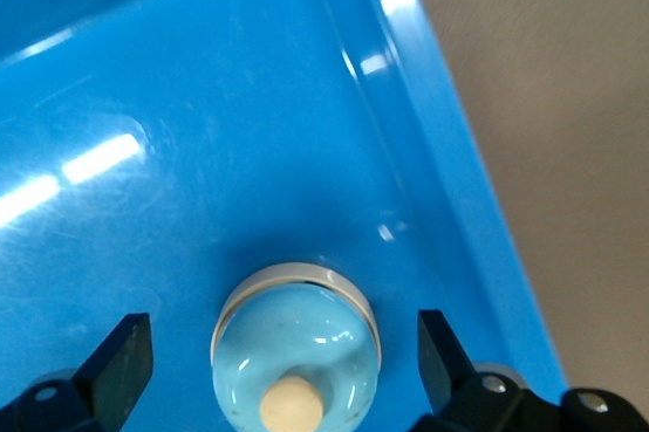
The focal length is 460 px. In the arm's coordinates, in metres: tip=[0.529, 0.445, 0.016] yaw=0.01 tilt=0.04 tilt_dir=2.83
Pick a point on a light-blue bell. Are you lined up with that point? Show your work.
Light-blue bell: at (294, 357)
Where the gripper would land: (284, 320)
Error right in the picture ≈ 0.006 m
Error up in the picture ≈ -0.003 m
Picture right, in the arm's axes = (cos(yaw), sin(yaw)) = (cos(0.01), sin(0.01)) = (1.000, 0.010)
Picture up, in the arm's axes = (-sin(yaw), cos(yaw)) = (-0.010, 1.000)
Move = error right · picture right + error up · picture up = 0.006 · (1.000, 0.010) + (-0.003) · (-0.010, 1.000) = (0.006, -0.003) m
Target = tip + move = (0.529, 0.445) + (0.006, -0.003) = (0.535, 0.442) m
Length of the move = √(0.006² + (-0.003)²) = 0.007 m
Lined up (within 0.02 m)? 0.007 < 0.02, so yes
